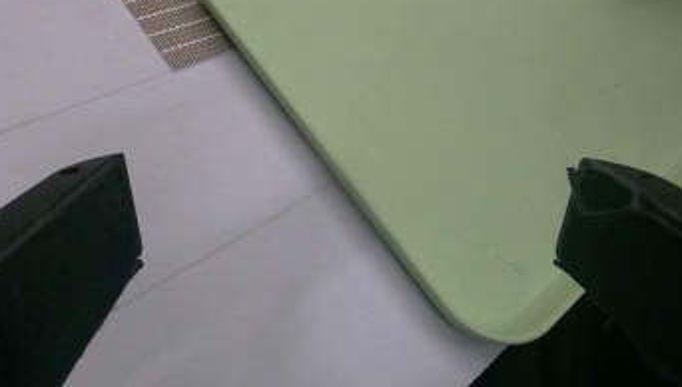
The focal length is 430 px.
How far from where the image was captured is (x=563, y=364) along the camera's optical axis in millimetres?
196

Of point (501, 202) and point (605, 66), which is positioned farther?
point (605, 66)

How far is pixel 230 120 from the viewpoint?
0.210 m

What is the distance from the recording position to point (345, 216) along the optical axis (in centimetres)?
20.4

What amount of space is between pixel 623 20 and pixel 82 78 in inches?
14.54

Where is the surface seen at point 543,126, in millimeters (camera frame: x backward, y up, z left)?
(-263, 39, -119)

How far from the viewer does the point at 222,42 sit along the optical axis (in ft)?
0.758

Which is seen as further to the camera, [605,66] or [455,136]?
[605,66]

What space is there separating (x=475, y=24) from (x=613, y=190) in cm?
24.1

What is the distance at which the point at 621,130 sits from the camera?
0.919 feet

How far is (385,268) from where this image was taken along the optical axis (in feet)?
0.645

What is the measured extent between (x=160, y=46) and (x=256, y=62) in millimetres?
50

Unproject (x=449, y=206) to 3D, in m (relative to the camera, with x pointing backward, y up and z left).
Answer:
(-0.218, -0.007, -0.054)

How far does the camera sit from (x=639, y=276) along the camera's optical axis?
0.235 ft

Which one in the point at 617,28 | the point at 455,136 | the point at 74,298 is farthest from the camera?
the point at 617,28

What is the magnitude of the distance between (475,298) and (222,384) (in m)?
0.116

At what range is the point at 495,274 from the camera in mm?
207

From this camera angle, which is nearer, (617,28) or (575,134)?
(575,134)

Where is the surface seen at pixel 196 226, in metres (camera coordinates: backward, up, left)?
(-0.181, -0.014, 0.061)

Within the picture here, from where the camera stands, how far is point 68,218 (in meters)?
0.066

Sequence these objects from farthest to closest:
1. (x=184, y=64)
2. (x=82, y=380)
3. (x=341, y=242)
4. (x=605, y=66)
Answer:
(x=605, y=66), (x=184, y=64), (x=341, y=242), (x=82, y=380)

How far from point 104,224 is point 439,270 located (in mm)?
155

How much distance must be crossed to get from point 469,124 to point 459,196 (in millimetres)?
48
